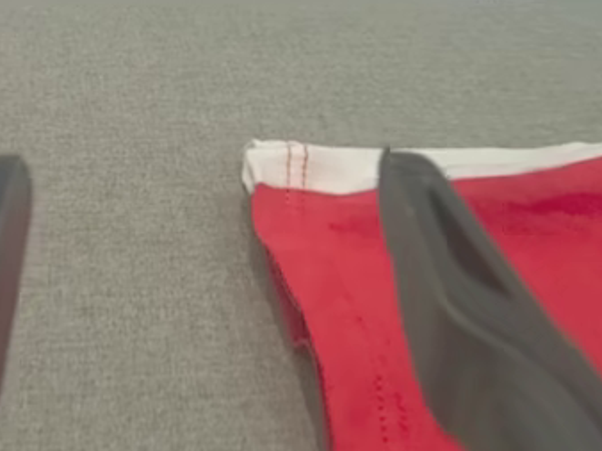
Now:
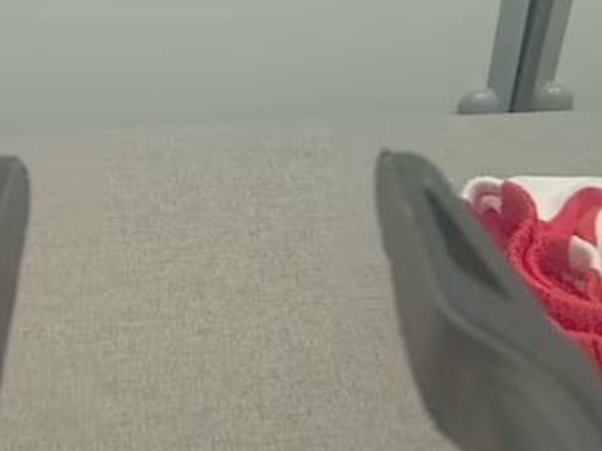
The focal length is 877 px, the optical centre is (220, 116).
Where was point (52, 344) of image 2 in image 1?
out of view
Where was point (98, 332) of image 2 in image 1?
out of view
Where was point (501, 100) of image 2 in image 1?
out of view
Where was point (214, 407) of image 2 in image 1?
out of view
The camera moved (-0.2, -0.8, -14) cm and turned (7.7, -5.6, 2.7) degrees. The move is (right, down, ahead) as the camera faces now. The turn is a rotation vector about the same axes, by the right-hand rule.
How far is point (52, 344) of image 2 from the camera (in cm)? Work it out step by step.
Match in image 1: out of view, so can't triangulate
Estimated depth ≈ 34.9 cm
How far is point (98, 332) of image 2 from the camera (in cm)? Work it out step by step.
Match in image 1: out of view, so can't triangulate
Estimated depth ≈ 35.5 cm
